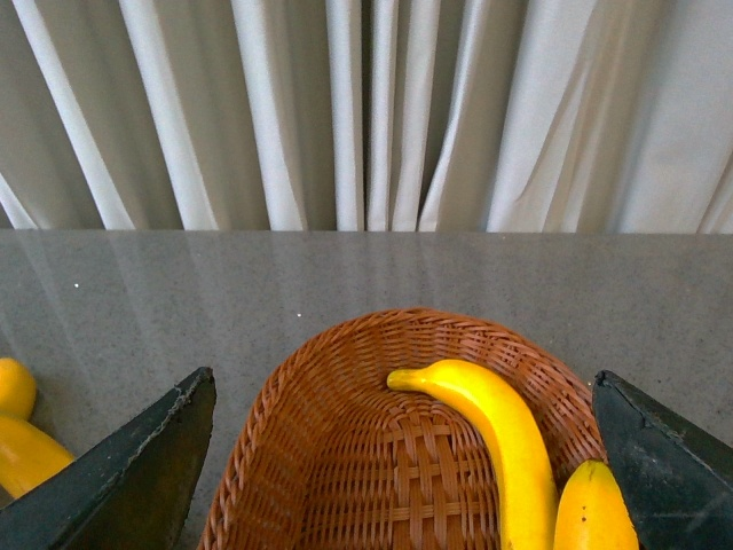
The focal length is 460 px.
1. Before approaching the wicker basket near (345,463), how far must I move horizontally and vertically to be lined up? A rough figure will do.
Go 2 cm left and 22 cm down.
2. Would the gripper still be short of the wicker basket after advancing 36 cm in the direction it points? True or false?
false
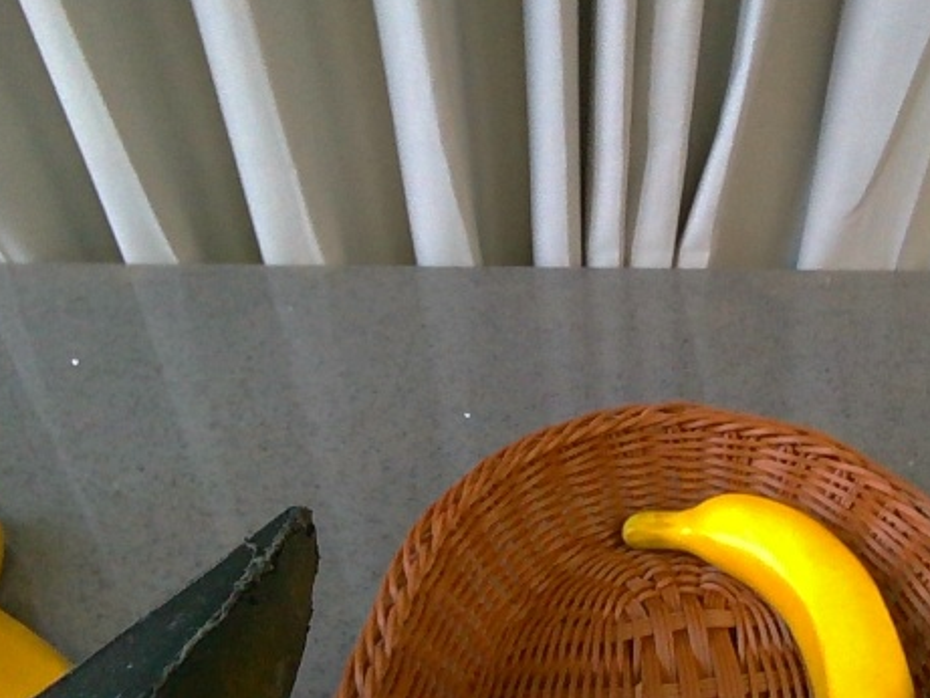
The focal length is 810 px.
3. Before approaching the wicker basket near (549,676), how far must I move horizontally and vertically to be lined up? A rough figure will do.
Go 2 cm left and 22 cm down.
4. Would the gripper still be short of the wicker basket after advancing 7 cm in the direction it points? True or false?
true
